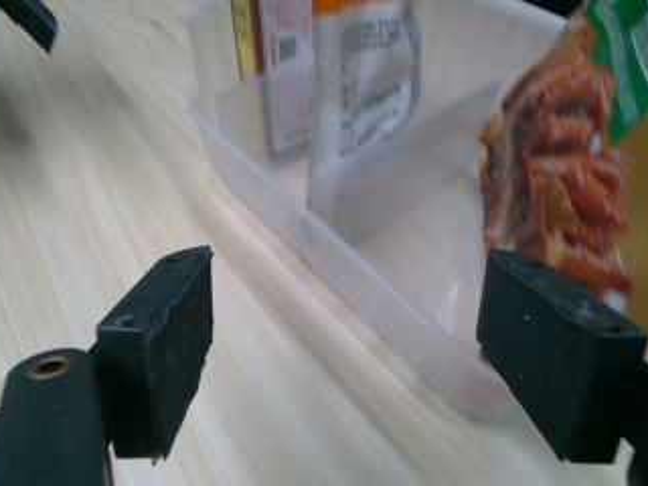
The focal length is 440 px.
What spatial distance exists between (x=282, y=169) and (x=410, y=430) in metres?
0.169

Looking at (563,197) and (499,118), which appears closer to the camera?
(563,197)

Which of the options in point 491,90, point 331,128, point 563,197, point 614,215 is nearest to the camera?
point 614,215

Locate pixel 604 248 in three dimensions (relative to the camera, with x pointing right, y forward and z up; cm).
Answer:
(8.1, 13.1, -0.1)

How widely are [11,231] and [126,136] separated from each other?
9.8 centimetres

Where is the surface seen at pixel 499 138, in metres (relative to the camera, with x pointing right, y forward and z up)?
(0.091, 0.235, 0.055)

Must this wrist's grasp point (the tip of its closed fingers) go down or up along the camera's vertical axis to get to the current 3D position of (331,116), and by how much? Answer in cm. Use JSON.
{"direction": "up", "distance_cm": 5.6}

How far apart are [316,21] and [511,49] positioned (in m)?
0.128

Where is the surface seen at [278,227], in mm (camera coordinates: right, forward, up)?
(-24, 231, 8)

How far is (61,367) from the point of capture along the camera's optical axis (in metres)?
0.062

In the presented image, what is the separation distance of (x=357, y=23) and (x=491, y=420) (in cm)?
16.6

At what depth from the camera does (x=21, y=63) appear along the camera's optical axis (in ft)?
1.172

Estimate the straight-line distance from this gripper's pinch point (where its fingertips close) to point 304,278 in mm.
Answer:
114

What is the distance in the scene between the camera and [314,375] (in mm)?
191

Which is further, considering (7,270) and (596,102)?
(7,270)

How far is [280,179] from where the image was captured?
0.272m

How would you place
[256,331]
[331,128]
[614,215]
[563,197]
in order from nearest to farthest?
1. [614,215]
2. [563,197]
3. [331,128]
4. [256,331]

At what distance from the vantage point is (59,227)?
9.47 inches

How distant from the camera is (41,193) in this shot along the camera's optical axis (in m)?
0.258

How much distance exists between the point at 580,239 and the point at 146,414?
5.25 inches

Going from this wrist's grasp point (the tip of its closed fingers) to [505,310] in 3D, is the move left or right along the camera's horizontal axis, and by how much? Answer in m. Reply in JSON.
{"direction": "right", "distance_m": 0.033}

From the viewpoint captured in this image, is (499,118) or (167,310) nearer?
(167,310)

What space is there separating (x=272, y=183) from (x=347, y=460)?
0.386ft

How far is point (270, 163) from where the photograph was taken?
0.272 meters

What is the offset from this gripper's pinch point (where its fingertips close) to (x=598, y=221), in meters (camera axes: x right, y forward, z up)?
(0.078, 0.022, 0.013)

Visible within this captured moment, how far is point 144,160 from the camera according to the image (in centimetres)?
28.0

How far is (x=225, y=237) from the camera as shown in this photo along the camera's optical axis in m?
0.240
